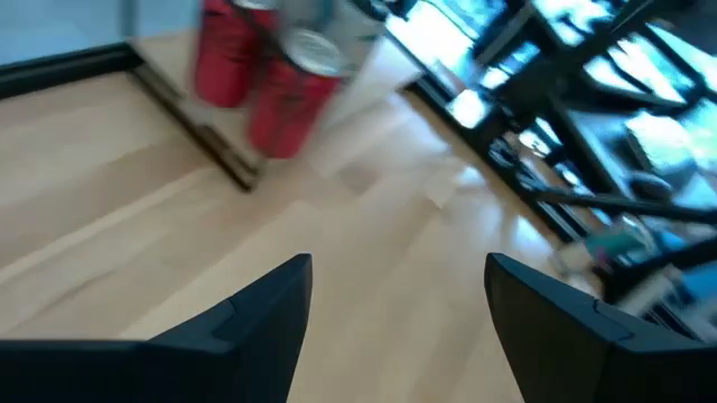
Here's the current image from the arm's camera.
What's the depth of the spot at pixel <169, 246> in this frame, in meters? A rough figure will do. 0.34 meters, roughly.
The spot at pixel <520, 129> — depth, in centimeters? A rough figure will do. The camera is 62 centimeters from the spot at pixel <520, 129>.
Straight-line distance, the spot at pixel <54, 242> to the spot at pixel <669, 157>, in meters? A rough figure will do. About 1.27 meters apart.
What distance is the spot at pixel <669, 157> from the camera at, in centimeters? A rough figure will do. 95 centimeters.
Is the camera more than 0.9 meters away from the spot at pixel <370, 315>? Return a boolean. False
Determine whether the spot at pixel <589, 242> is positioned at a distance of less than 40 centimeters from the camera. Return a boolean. False
